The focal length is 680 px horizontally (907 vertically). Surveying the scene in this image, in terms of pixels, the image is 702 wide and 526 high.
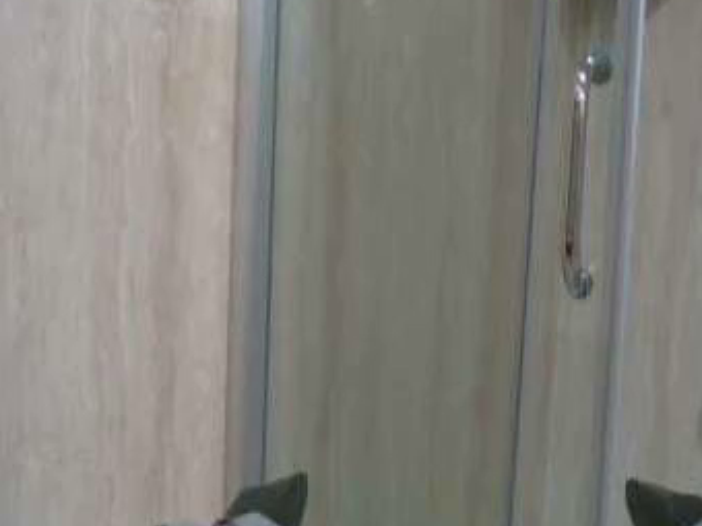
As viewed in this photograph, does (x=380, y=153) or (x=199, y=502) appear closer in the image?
(x=380, y=153)

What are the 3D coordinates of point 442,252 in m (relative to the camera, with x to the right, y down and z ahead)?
(0.093, -0.008, 0.653)

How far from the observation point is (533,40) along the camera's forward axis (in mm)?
562

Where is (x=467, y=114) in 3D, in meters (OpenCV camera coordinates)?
(0.112, -0.106, 0.623)

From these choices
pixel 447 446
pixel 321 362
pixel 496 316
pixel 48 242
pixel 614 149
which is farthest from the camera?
pixel 321 362

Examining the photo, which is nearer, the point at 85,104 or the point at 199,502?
the point at 85,104

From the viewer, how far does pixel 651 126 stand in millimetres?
1161

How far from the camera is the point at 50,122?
2.254 feet

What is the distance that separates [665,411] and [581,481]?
2.523ft

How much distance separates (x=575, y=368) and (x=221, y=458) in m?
0.479

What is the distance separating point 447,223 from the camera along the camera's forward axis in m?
0.649

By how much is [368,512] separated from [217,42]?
440mm

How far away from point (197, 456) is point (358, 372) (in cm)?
23.0

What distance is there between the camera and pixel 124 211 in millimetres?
746

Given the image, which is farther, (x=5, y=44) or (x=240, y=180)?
(x=240, y=180)

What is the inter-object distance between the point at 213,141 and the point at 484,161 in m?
0.349

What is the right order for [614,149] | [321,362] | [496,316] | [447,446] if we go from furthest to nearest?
[321,362]
[447,446]
[496,316]
[614,149]

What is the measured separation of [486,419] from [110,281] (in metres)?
0.413

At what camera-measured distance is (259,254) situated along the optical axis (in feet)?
2.723

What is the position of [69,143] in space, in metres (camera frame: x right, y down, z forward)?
(-0.276, -0.089, 0.700)

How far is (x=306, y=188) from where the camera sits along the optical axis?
0.821m

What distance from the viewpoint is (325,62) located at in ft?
2.630

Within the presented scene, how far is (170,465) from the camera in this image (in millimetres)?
814
